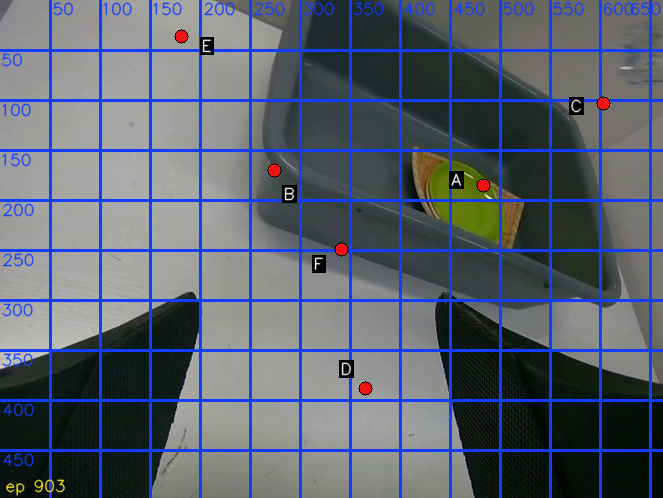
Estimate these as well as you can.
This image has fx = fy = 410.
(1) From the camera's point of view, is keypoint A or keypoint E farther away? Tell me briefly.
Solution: Keypoint A.
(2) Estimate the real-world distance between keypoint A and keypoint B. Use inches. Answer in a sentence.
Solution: That's roughly 16.0 inches.
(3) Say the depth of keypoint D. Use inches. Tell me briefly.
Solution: About 18.3 inches.
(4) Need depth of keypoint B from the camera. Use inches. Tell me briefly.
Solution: 15.5 inches, roughly.
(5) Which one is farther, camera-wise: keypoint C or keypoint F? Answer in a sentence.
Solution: Keypoint C lies farther out.
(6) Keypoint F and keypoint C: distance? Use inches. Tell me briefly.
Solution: Close to 27.1 inches.
